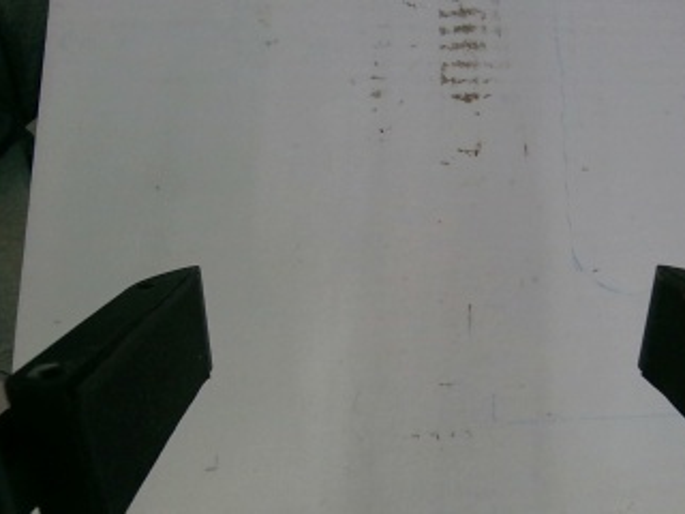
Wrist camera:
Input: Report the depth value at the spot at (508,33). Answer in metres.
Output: That's 0.282 metres.
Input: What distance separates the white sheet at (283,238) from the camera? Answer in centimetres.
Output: I'd say 26.2 centimetres.
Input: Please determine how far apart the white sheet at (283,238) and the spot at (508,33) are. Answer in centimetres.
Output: Approximately 18.9 centimetres.
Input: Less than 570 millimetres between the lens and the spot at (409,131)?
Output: Yes.
